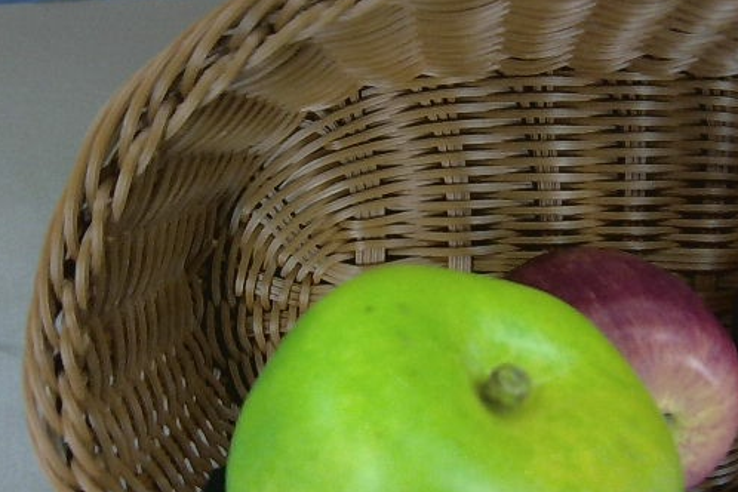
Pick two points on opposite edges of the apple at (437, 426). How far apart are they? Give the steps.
Actual size ≈ 7.3 cm
Edges: (236, 426), (666, 426)
Size in pixels = 666 - 236 = 430 px
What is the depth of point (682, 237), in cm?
26.0
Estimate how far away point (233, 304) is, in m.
0.249
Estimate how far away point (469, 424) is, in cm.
10.3
